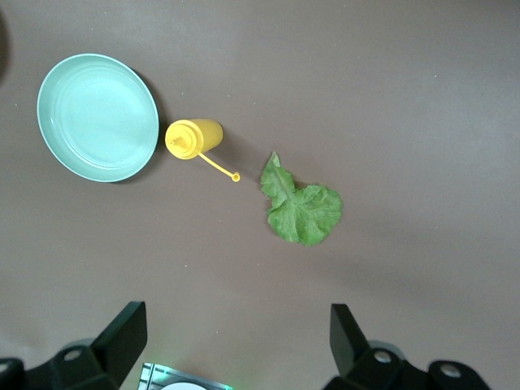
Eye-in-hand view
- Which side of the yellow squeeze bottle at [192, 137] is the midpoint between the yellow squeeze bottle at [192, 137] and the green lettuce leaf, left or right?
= right
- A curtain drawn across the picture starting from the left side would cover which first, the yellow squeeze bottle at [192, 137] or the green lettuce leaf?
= the yellow squeeze bottle
